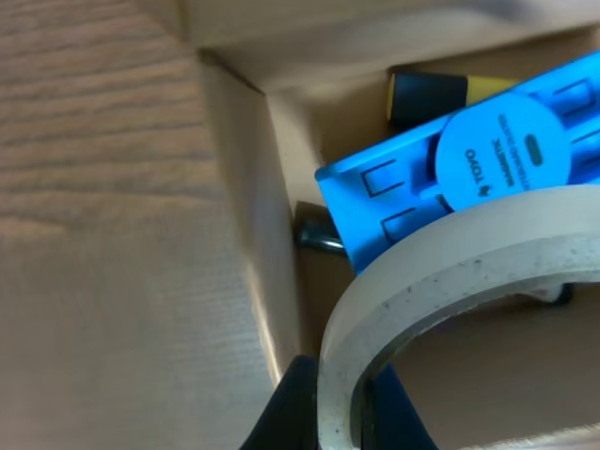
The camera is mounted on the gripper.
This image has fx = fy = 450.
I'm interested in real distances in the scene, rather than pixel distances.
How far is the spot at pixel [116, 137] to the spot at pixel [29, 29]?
The distance is about 6.1 cm.
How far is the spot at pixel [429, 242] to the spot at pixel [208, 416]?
The distance is about 21.5 cm.
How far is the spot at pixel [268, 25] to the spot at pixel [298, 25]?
The distance is about 0.8 cm.
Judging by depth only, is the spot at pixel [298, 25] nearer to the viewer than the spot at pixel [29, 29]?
Yes.
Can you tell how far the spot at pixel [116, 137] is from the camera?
About 22.1 cm from the camera.
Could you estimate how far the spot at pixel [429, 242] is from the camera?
The spot at pixel [429, 242] sits about 7.2 cm away.
